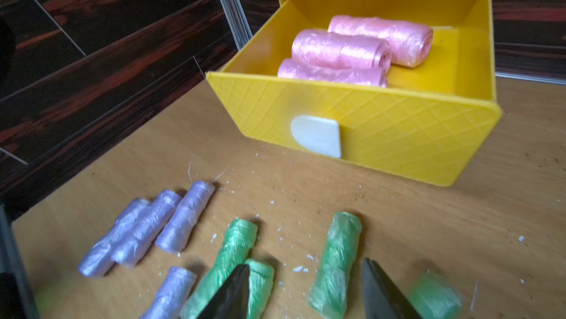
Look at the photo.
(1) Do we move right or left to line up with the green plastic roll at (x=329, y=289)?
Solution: right
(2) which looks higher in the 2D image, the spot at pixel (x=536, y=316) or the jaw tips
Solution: the jaw tips
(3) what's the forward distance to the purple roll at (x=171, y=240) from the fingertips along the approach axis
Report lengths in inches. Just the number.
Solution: 5.7
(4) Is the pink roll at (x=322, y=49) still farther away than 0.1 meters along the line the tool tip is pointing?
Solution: yes
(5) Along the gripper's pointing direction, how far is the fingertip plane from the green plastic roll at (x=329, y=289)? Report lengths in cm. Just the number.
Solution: 7.0
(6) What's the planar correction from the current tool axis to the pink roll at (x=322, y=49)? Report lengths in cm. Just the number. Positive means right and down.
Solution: (+2.0, -8.2)
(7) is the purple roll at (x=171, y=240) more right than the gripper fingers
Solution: no
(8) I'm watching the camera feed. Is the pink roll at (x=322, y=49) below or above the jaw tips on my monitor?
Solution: above
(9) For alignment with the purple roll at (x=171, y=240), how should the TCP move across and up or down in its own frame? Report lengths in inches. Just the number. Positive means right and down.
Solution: (-7.1, +5.6)
